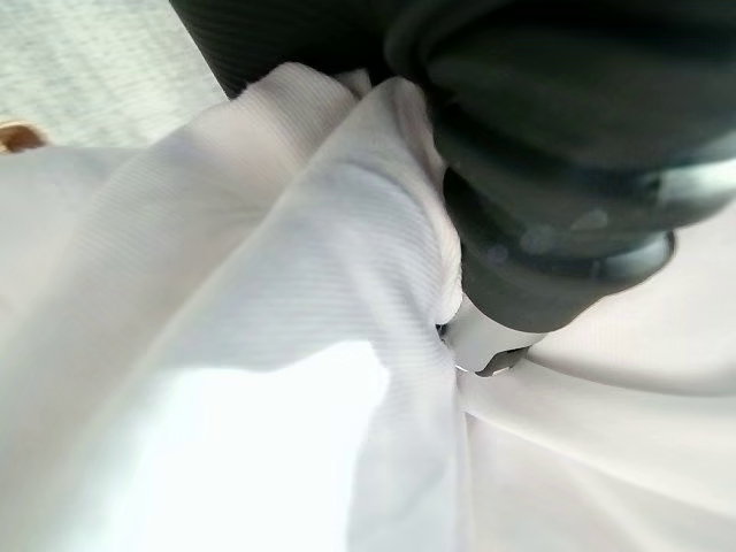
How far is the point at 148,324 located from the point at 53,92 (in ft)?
2.46

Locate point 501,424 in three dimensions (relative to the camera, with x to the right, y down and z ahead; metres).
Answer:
(0.033, 0.034, 0.094)

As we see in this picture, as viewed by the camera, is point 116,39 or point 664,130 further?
point 116,39

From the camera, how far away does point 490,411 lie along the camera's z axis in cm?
9.5

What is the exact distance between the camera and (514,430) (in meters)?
0.09

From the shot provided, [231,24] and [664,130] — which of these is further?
[231,24]

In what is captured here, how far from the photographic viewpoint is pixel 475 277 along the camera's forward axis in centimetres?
6.5

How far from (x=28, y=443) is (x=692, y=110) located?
104 millimetres

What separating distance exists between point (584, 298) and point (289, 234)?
52 mm

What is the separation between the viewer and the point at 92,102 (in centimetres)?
60.4

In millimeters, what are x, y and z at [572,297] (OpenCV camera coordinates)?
(34, 0, 61)

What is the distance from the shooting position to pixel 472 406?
0.318 ft

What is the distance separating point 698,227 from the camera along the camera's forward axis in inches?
2.91

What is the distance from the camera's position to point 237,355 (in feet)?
0.19

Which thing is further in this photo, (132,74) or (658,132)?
(132,74)

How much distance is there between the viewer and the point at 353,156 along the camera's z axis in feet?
0.21

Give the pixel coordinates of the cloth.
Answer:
(229, 344)

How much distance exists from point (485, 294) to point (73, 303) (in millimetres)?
79
